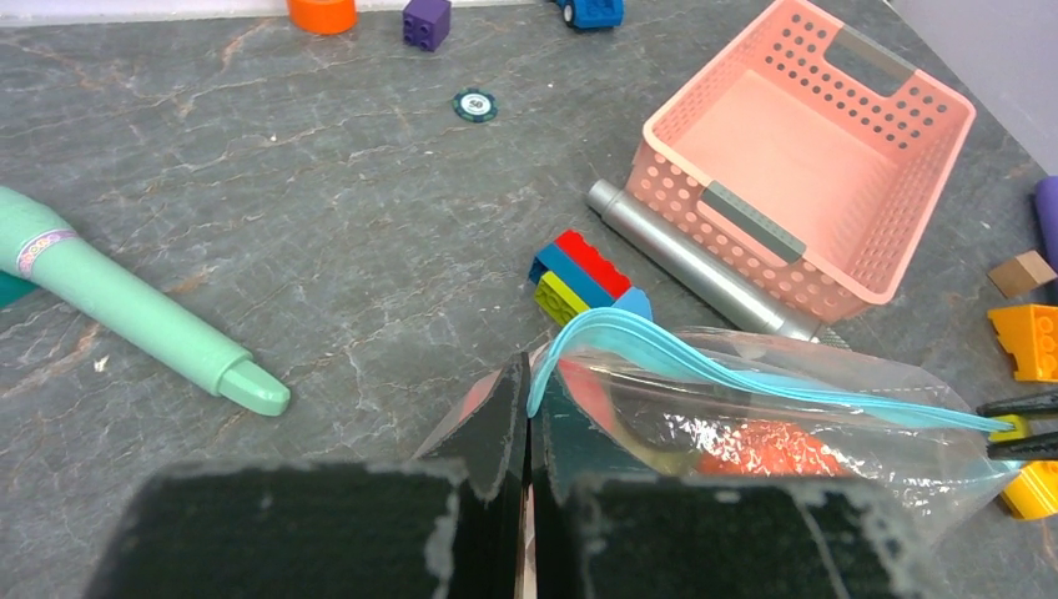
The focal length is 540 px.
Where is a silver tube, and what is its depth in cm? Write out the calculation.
Position in the image: (699, 273)
Opposite edges: (686, 288), (709, 254)
Apparent size = sqrt((709 - 686)^2 + (288 - 254)^2) = 41 px
Physical size: about 3.1 cm
Distance = focal length * physical size / apparent size = 540 * 3.1 / 41 = 40.8 cm
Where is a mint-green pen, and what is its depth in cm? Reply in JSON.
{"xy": [139, 305], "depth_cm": 31.8}
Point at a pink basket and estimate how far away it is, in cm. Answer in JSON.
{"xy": [774, 139], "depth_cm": 54.0}
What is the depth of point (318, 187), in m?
0.42
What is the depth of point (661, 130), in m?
0.43
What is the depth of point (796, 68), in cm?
55.8
